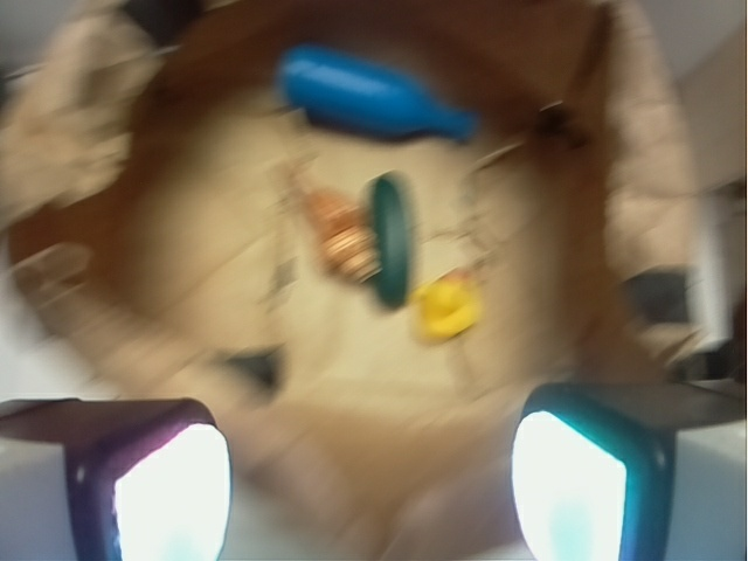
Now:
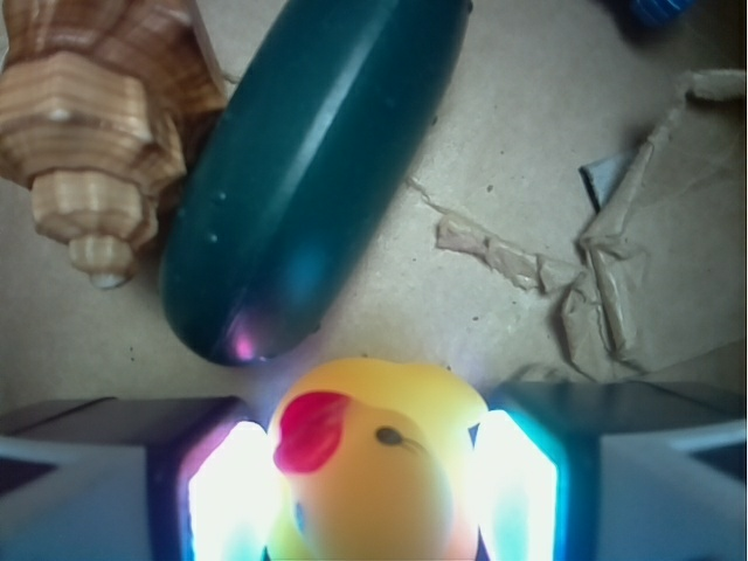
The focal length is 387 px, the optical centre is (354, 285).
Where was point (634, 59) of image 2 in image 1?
[473, 166]
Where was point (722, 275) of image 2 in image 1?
[524, 223]
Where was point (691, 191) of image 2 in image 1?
[505, 202]
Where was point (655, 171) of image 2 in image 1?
[490, 202]
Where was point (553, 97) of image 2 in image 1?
[452, 192]
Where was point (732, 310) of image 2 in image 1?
[532, 232]
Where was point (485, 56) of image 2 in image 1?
[428, 188]
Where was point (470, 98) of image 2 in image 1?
[428, 203]
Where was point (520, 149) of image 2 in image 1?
[448, 212]
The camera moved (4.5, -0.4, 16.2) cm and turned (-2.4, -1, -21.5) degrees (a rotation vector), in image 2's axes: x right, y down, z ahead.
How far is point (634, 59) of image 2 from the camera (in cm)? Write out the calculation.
Match in image 1: (473, 166)
Lens distortion: too large to triangulate
Depth ~ 7.3 cm
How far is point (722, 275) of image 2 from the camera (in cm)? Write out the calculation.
Match in image 1: (524, 223)
Lens distortion: too large to triangulate
Depth ~ 6.8 cm
